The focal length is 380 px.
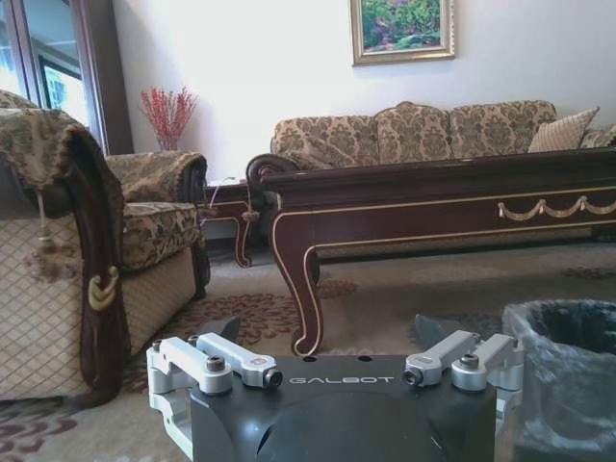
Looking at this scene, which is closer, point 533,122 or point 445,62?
point 533,122

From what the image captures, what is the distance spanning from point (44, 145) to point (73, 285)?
304 millimetres

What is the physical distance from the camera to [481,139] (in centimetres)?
265.8

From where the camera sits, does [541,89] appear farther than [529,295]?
Yes

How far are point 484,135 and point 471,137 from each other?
3.62 inches

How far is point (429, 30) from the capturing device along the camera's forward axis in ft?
9.456

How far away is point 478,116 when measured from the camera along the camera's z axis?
2678 mm

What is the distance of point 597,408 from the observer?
1.393 feet

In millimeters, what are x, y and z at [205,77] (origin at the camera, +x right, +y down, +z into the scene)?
(-812, -1233, 2934)

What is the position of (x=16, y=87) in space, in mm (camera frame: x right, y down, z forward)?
(-1994, -1014, 2558)

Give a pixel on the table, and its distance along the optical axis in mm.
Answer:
[433, 197], 995 mm

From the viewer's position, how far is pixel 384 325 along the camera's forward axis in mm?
1238

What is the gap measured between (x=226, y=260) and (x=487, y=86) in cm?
239.4

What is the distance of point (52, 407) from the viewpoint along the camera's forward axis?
0.889m

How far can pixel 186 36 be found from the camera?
2.891 meters

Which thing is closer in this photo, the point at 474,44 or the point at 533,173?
the point at 533,173

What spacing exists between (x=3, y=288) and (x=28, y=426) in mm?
311

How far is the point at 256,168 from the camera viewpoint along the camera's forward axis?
2125 millimetres
